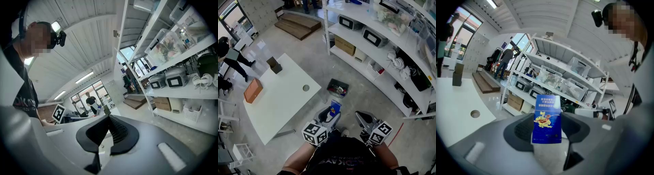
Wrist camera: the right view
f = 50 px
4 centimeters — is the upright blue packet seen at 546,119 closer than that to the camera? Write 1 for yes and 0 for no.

0

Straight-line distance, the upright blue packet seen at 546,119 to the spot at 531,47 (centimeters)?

766.4 centimeters

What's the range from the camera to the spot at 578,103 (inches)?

32.8 inches

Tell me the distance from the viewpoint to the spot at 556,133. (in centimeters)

7.7 centimeters

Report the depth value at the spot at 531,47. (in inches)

214.7 inches

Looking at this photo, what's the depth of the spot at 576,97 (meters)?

0.861 meters

